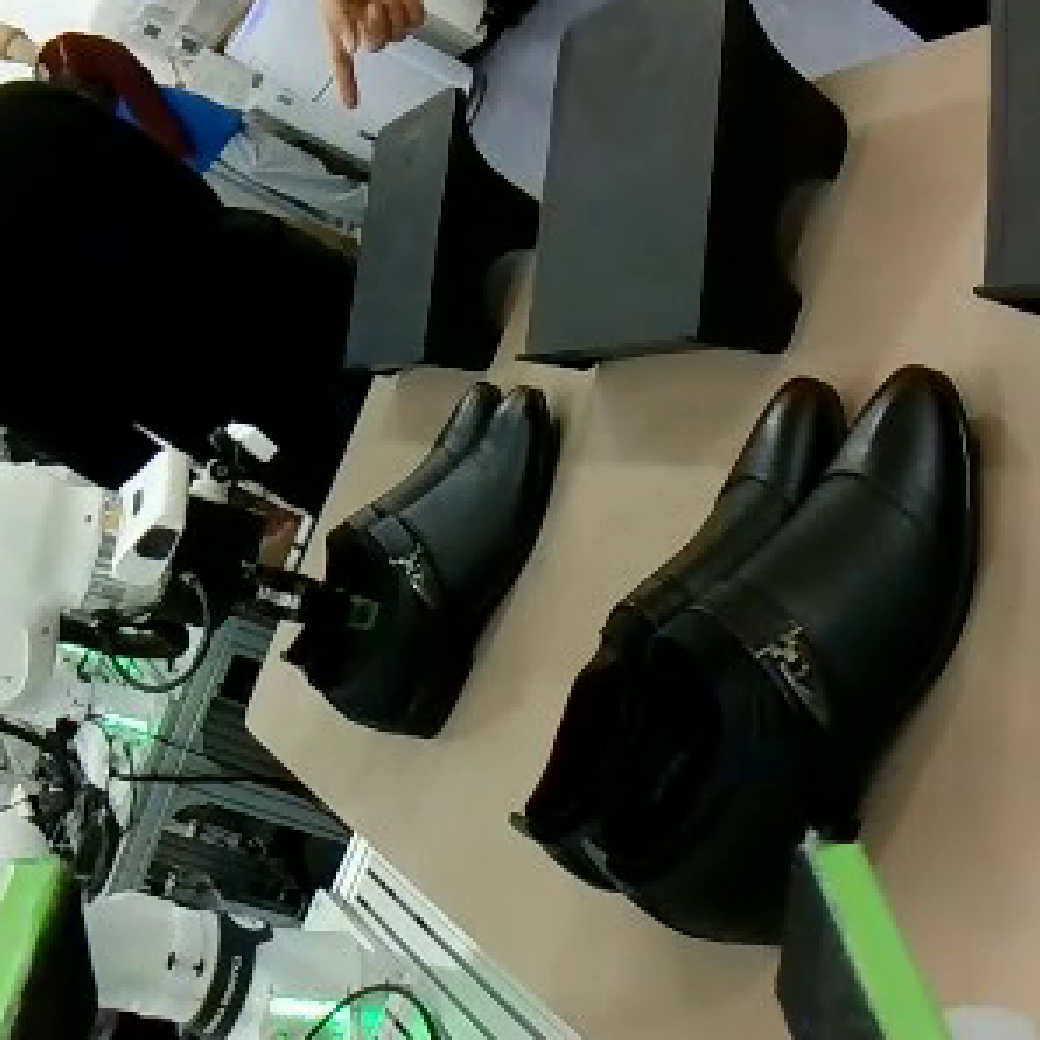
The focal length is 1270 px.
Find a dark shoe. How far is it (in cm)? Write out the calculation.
Pixel: (435, 562)
Endpoints: (347, 713), (497, 405)
Apparent size = sqrt((497 - 347)^2 + (713 - 405)^2) = 343 px
True size: about 25.0 cm
Distance = focal length * true size / apparent size = 1270 * 25.0 / 343 = 92.6 cm
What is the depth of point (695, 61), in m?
0.692
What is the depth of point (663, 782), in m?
0.518
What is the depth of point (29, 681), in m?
0.806
